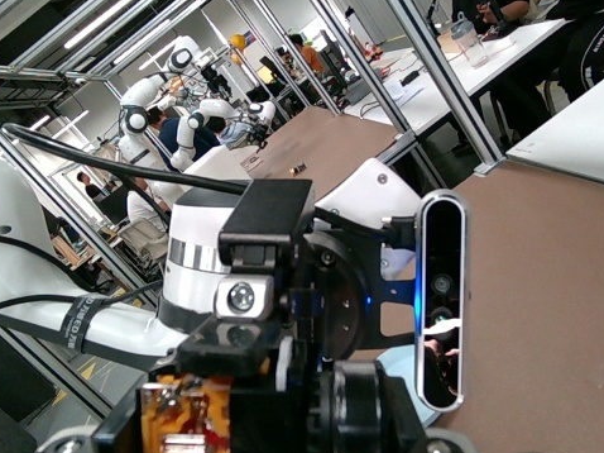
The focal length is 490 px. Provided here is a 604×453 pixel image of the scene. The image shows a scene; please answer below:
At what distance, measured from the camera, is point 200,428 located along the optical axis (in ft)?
0.418

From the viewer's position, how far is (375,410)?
5.03 inches

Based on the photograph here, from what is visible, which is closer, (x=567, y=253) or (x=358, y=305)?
(x=358, y=305)

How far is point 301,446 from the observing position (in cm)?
12.8

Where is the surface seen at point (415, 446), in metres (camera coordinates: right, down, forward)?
(0.027, 0.052, 0.115)

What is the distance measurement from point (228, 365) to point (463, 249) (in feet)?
0.420

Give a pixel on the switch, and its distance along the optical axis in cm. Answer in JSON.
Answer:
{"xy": [185, 440], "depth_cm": 12.7}

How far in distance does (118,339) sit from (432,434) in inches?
11.97

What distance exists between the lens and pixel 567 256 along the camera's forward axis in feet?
2.576

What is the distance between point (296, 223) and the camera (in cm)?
17.0

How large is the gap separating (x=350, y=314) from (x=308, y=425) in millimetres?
109

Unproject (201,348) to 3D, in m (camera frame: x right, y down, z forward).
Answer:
(-0.026, 0.032, 0.128)

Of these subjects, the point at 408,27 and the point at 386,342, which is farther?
the point at 408,27

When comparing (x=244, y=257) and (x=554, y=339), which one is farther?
(x=554, y=339)

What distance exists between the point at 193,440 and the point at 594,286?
73.5 cm

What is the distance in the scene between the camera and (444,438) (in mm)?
121

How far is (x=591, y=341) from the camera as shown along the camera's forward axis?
2.080 feet

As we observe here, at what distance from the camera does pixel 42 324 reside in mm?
385
